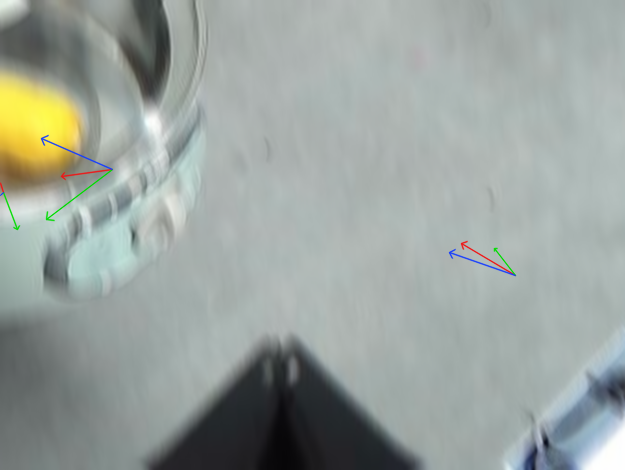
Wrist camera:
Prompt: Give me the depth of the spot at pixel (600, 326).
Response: 57.5 centimetres

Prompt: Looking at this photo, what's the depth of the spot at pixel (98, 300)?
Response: 50.6 centimetres

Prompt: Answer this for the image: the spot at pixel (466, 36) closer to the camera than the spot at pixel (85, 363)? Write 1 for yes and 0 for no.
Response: 0

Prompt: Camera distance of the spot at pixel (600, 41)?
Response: 71.2 centimetres

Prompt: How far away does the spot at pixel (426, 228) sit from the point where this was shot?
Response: 58.3 centimetres

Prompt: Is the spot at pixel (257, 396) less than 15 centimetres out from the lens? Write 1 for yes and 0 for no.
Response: 1

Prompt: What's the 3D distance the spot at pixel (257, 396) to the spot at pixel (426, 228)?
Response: 48.2 centimetres

